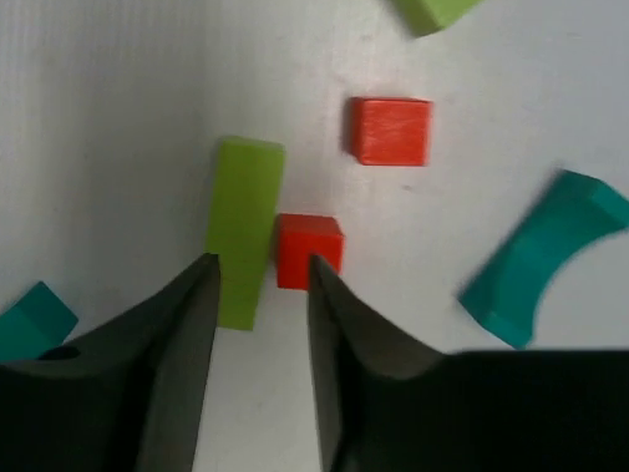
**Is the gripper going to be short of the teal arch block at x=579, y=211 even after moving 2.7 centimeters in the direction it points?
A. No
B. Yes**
B.

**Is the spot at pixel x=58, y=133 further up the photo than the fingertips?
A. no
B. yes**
B.

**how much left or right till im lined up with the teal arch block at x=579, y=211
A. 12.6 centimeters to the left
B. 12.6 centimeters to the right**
B.

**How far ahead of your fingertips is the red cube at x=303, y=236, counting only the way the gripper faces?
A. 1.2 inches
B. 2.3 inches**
A.

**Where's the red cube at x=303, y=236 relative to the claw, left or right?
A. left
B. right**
B.

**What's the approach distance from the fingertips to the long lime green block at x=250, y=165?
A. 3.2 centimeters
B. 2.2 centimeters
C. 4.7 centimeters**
C.

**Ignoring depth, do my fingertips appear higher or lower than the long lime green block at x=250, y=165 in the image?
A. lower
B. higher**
A.

